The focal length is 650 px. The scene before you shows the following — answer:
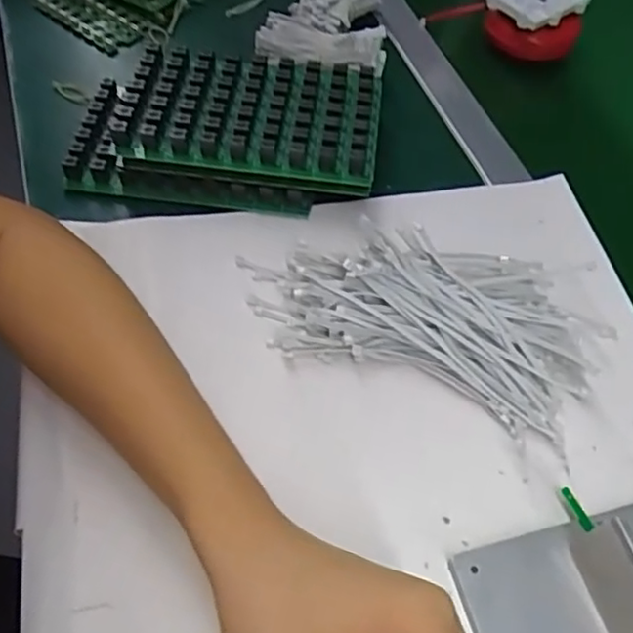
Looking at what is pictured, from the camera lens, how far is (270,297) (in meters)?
0.439

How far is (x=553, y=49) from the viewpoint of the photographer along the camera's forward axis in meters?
0.582

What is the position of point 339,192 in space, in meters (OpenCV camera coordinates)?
(0.016, -0.088, 0.466)

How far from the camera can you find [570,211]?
1.589ft

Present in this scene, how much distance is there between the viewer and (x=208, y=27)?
605 mm

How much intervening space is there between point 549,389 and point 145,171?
1.037ft

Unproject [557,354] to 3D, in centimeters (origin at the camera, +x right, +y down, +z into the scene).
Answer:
(15.2, 2.4, 41.3)

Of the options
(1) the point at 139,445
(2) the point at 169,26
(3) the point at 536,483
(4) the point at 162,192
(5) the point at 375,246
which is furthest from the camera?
(2) the point at 169,26

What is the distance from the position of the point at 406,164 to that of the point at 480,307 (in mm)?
166

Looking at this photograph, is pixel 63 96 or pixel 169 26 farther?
pixel 169 26

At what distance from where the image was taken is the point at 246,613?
0.813 ft

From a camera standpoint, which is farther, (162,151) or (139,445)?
(162,151)

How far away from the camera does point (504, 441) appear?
0.391 metres

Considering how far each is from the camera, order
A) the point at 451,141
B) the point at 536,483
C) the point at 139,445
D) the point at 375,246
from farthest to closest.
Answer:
the point at 451,141 > the point at 375,246 > the point at 536,483 > the point at 139,445

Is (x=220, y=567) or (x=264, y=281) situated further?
(x=264, y=281)

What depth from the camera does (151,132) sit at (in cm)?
44.6

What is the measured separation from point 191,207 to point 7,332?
16.7cm

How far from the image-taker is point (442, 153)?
0.532 metres

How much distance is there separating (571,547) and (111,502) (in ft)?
0.825

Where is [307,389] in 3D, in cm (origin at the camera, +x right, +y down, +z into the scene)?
(-0.6, 4.5, 40.7)

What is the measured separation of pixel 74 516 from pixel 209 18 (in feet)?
1.519

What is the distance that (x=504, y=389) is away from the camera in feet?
1.305

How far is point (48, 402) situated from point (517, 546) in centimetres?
28.2
